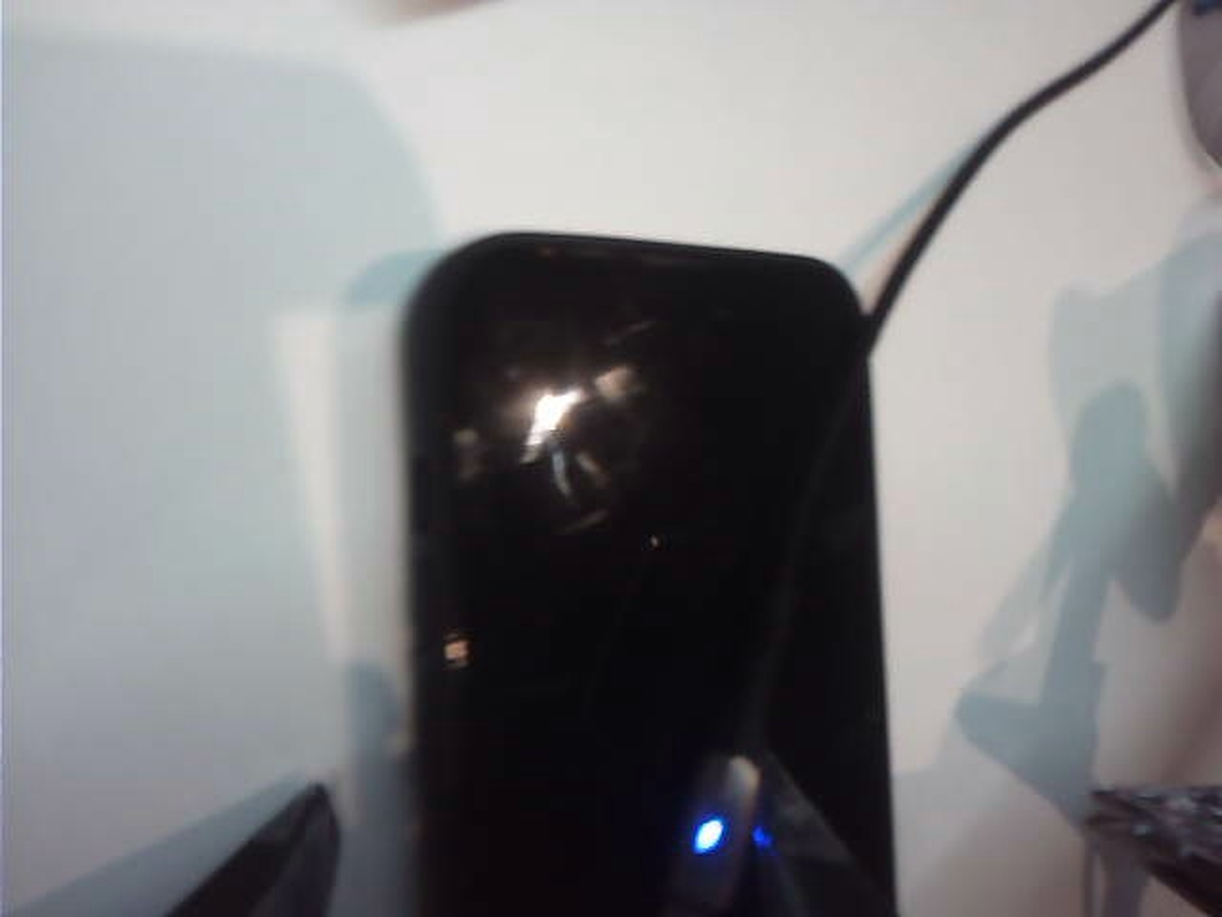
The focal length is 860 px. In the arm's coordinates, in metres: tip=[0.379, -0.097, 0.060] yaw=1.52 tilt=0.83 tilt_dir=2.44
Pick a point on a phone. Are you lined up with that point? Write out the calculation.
Phone: at (631, 537)
Where the gripper would land if lowered vertically: (490, 781)
Error right in the image ~ 0.019 m
Error up in the image ~ 0.030 m
Image right, in the arm's axes = (cos(yaw), sin(yaw)) = (cos(1.52), sin(1.52)) = (0.051, 0.999)
Image up, in the arm's axes = (-sin(yaw), cos(yaw)) = (-0.999, 0.051)
Move = error right * image right + error up * image up = 0.019 * (0.051, 0.999) + 0.030 * (-0.999, 0.051) = (-0.029, 0.021) m
New position = tip + move = (0.379, -0.097) + (-0.029, 0.021) = (0.350, -0.076) m
Distance to move = sqrt((-0.029)**2 + 0.021**2) = 0.036 m
Lined up (within 0.02 m)? 0.036 >= 0.02, so no
